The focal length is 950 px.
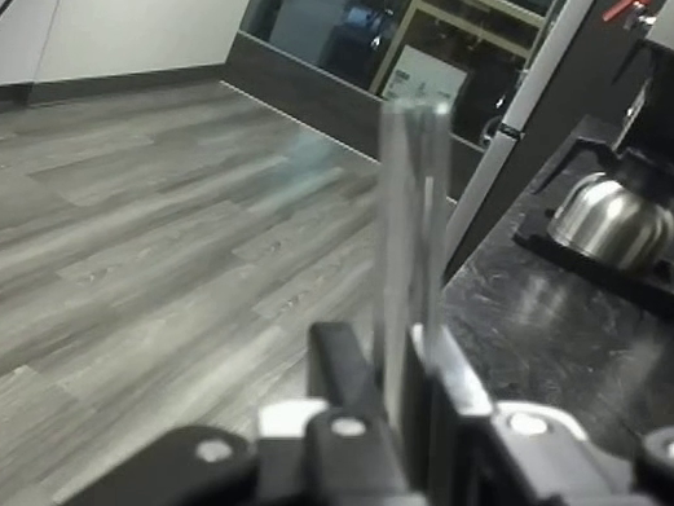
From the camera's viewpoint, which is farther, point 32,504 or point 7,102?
point 7,102

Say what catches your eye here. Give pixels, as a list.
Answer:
- clear straw (414, 224)

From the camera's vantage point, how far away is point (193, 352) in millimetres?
2467

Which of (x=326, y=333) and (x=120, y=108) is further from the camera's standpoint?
(x=120, y=108)

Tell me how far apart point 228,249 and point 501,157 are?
91.8 cm

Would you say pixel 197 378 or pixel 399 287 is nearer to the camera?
pixel 399 287

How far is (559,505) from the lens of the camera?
10.6 cm

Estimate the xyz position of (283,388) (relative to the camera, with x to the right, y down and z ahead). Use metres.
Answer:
(-0.143, 0.360, 2.507)

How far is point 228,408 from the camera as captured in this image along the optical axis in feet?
7.563

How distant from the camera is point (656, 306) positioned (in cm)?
136.4

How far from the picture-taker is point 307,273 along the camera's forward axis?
3.252m

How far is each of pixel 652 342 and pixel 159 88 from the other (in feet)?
11.799

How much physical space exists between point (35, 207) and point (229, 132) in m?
1.566

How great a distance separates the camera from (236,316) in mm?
2748

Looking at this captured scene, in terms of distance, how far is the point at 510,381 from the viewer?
98.3 cm

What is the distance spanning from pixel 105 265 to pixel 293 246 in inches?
34.81

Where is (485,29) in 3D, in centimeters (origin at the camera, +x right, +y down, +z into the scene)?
(72.0, -110.7, 485.5)

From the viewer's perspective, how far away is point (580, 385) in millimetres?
1048
